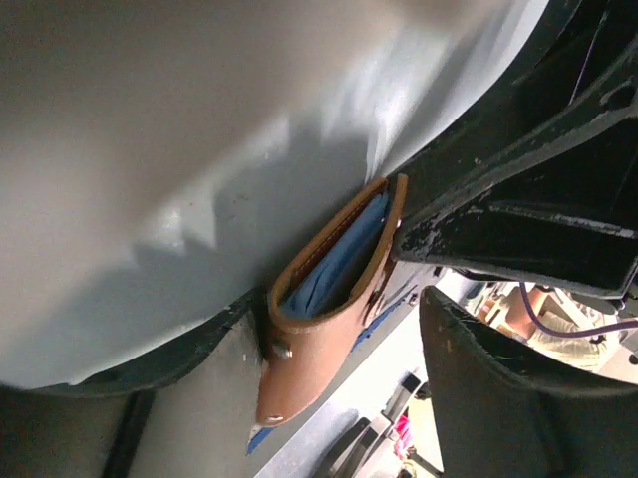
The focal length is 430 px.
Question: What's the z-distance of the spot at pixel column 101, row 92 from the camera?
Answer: Somewhere near 0.070 m.

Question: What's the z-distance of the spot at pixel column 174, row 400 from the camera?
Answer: Somewhere near 0.070 m.

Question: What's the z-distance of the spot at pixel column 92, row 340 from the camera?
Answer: Somewhere near 0.102 m.

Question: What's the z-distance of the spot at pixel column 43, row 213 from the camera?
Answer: Somewhere near 0.075 m.

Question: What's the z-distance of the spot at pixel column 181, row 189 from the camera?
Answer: Somewhere near 0.095 m.

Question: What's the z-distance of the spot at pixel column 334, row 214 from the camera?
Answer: Somewhere near 0.159 m.

